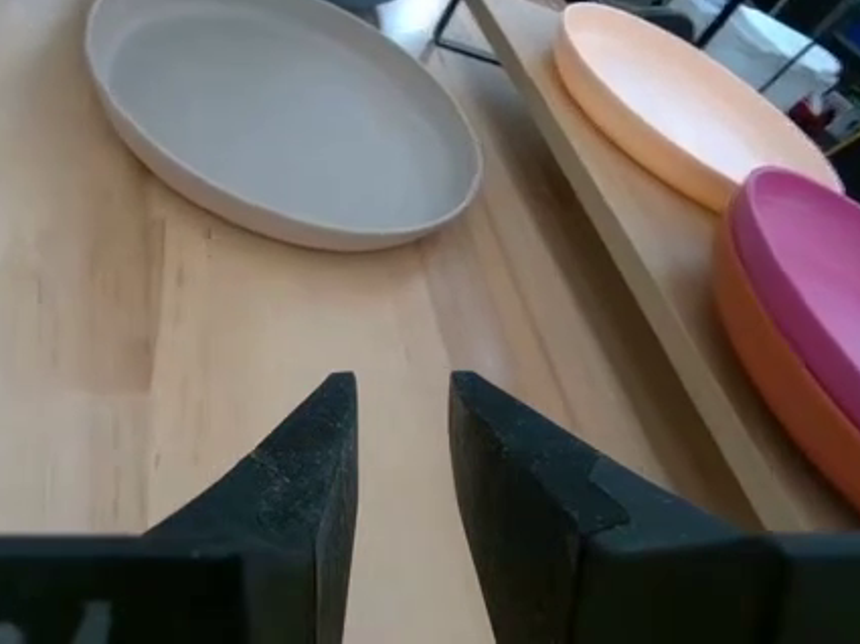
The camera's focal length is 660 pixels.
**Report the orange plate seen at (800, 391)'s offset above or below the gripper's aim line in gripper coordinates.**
4.4 cm down

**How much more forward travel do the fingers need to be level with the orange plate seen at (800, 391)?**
about 7.7 cm

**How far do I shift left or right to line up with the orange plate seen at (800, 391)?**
12.4 cm to the right

